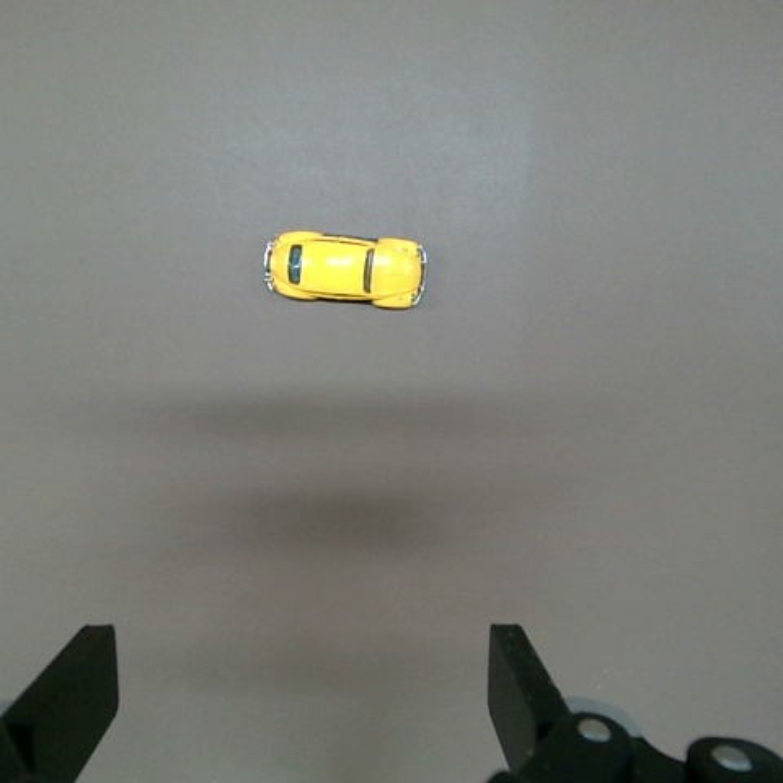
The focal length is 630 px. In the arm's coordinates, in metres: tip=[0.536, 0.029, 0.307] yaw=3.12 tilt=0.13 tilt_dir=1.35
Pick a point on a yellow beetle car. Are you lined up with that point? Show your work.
Yellow beetle car: pixel (309, 265)
Where the gripper would land: (341, 390)
Gap right in the picture ≈ -0.019 m
Gap up in the picture ≈ 0.092 m
Picture right, in the arm's axes = (cos(yaw), sin(yaw)) = (cos(3.12), sin(3.12)) = (-1.000, 0.022)
Picture up, in the arm's axes = (-sin(yaw), cos(yaw)) = (-0.022, -1.000)
Move = gap right × picture right + gap up × picture up = -0.019 × (-1.000, 0.022) + 0.092 × (-0.022, -1.000) = (0.017, -0.092) m
Target = tip + move = (0.536, 0.029) + (0.017, -0.092) = (0.553, -0.063) m
Distance to move = √(0.017² + (-0.092)²) = 0.094 m
Lined up (within 0.02 m)? 0.094 ≥ 0.02, so no
